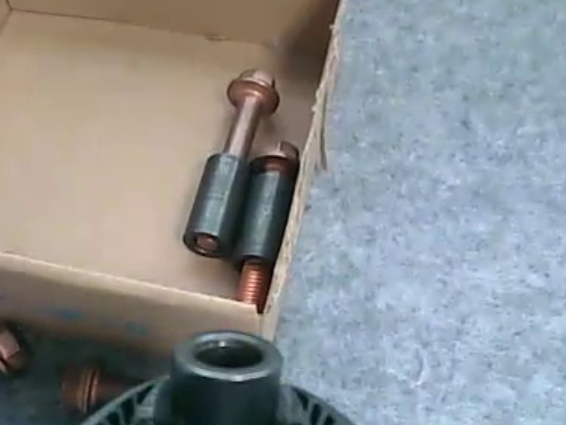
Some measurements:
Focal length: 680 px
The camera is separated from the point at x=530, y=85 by 0.28 metres.
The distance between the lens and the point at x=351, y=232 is 0.25 metres.
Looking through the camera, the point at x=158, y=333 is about 0.20 metres away.
